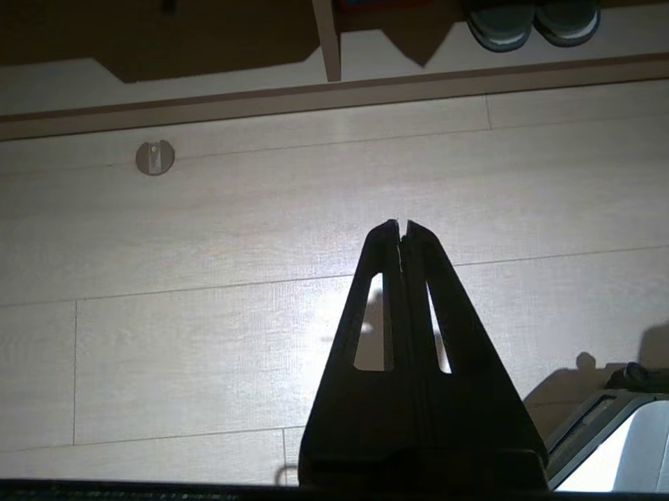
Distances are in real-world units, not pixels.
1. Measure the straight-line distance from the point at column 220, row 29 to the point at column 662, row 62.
Around 610 mm
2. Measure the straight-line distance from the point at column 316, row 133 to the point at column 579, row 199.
Around 391 mm
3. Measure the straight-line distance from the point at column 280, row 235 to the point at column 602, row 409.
Around 445 mm
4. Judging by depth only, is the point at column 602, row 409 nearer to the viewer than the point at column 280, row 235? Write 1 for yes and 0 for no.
1
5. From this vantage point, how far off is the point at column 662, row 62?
Around 601 mm
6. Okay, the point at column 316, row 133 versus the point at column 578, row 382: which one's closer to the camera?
The point at column 578, row 382
